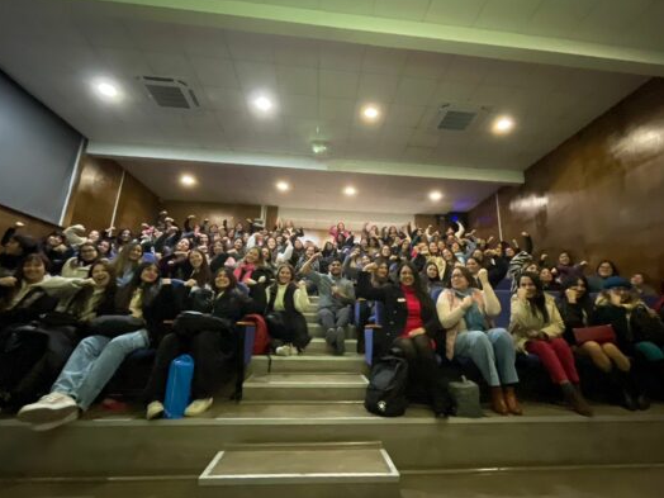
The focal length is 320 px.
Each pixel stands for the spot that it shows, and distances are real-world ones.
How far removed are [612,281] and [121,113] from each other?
701 cm

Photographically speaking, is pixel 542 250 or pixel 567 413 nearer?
pixel 567 413

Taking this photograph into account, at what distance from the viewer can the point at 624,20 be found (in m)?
2.96

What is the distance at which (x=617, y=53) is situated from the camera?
320 cm

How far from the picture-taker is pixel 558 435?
2.07 m

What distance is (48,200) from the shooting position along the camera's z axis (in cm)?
528

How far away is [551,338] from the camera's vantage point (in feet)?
8.07

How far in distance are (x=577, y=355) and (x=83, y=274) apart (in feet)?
15.2

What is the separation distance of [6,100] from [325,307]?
4978 millimetres

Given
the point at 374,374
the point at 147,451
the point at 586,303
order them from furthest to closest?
the point at 586,303, the point at 374,374, the point at 147,451

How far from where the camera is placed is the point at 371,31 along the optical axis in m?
3.08

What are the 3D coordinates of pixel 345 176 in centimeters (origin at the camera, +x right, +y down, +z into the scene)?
(31, -154, 674)

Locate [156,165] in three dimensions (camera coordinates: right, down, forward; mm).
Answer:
(-3551, -1725, 6754)

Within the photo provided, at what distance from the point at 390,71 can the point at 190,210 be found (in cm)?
669

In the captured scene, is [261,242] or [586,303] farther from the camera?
[261,242]

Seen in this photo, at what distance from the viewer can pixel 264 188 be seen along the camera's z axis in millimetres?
7696

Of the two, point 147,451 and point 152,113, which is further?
point 152,113

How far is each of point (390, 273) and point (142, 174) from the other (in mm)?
6357

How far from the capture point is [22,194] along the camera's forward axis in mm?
4810

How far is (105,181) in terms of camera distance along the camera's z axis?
21.4ft

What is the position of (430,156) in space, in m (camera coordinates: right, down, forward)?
(1.88, -1.76, 5.94)

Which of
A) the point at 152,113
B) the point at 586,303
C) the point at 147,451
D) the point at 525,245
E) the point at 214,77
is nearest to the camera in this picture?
the point at 147,451

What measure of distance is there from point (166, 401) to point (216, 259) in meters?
2.21
